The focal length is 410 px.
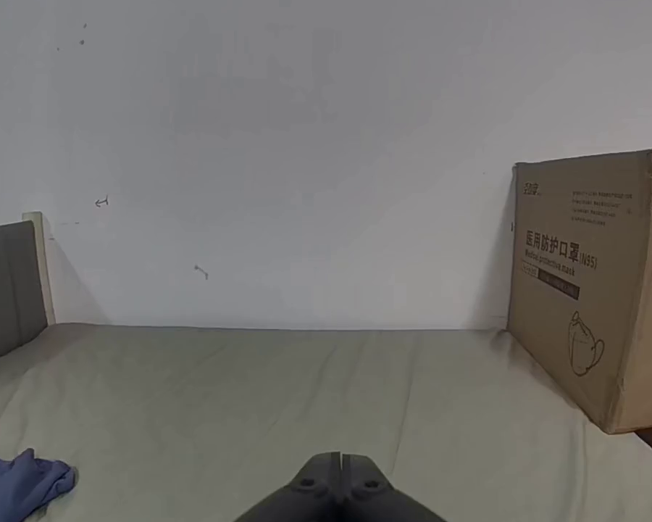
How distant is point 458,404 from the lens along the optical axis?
2.366ft

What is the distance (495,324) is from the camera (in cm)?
118.4

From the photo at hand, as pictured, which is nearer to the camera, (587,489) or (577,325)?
(587,489)

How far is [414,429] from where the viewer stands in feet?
2.12

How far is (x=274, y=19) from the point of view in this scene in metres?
1.06

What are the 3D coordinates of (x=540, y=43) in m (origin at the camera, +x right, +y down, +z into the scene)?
(0.637, -0.663, 1.026)

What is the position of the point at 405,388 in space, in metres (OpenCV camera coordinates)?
(0.161, 0.258, 0.801)

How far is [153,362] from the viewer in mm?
923

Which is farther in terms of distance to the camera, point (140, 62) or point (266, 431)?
point (140, 62)

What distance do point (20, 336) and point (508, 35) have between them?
172.8 cm

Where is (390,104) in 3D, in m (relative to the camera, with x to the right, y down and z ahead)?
(0.176, -0.437, 1.093)

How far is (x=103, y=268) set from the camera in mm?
1211

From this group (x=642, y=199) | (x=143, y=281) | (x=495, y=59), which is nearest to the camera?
(x=642, y=199)

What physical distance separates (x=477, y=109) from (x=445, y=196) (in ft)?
0.89

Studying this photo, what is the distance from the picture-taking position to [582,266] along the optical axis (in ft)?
2.40

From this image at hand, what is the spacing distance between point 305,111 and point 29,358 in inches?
39.89

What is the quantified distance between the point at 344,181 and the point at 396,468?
79.3 cm

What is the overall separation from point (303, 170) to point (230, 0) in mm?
573

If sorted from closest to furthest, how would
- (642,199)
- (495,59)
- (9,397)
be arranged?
1. (642,199)
2. (9,397)
3. (495,59)

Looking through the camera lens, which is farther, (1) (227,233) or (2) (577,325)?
(1) (227,233)

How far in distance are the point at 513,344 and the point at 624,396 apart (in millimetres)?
467

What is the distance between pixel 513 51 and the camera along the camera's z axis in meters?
1.04

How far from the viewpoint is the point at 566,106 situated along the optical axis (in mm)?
1055
